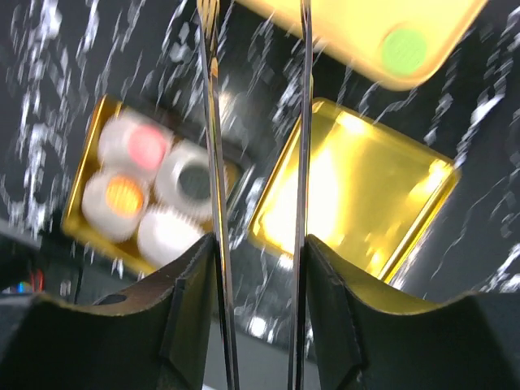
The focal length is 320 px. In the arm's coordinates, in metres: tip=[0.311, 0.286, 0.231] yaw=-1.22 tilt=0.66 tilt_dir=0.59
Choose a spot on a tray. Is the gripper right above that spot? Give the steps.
Tray: at (379, 186)
Where the gripper would land: (297, 171)
Gap right in the picture ≈ 0.090 m
Gap up in the picture ≈ -0.015 m
Picture right, in the arm's axes = (cos(yaw), sin(yaw)) = (cos(-1.22), sin(-1.22)) = (0.344, -0.939)
Picture up, in the arm's axes = (-sin(yaw), cos(yaw)) = (0.939, 0.344)
Move = gap right · picture right + gap up · picture up = 0.090 · (0.344, -0.939) + (-0.015) · (0.939, 0.344) = (0.017, -0.090) m
Goal = tip + move = (0.311, 0.286) + (0.017, -0.090) = (0.328, 0.196) m
Length of the move = √(0.017² + (-0.090)²) = 0.092 m
Lined up (within 0.02 m)? 0.092 ≥ 0.02, so no
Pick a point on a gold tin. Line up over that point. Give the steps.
Gold tin: at (75, 225)
Where the gripper would land: (297, 171)
Gap right in the picture ≈ -0.270 m
Gap up in the picture ≈ -0.066 m
Picture right, in the arm's axes = (cos(yaw), sin(yaw)) = (cos(-1.22), sin(-1.22)) = (0.344, -0.939)
Picture up, in the arm's axes = (-sin(yaw), cos(yaw)) = (0.939, 0.344)
Move = gap right · picture right + gap up · picture up = -0.270 · (0.344, -0.939) + (-0.066) · (0.939, 0.344) = (-0.155, 0.231) m
Goal = tip + move = (0.311, 0.286) + (-0.155, 0.231) = (0.156, 0.517) m
Length of the move = √((-0.155)² + 0.231²) = 0.278 m
Lined up to begin with (within 0.02 m)? 0.278 ≥ 0.02, so no
